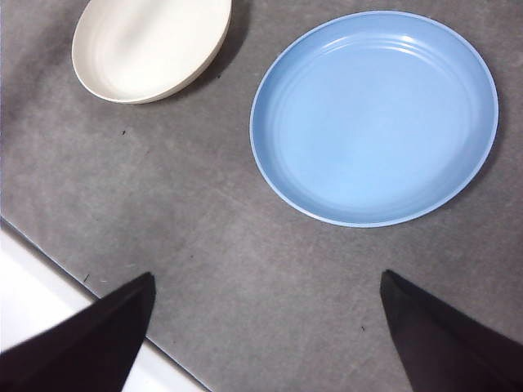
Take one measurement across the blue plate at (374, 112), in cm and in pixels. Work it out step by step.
True size ~ 19.7 cm
Edge pixels: (251, 119), (497, 119)
Size in pixels = 497 - 251 = 246 px
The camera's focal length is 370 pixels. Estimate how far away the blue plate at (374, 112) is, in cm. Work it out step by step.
Distance from the camera = focal length * true size / size in pixels = 370 * 19.7 / 246 = 29.6 cm
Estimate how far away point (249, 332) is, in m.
0.308
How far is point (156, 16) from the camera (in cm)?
44.3
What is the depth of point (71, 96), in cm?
44.8
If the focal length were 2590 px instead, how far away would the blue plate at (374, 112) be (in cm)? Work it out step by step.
Distance from the camera = focal length * true size / size in pixels = 2590 * 19.7 / 246 = 207.4 cm
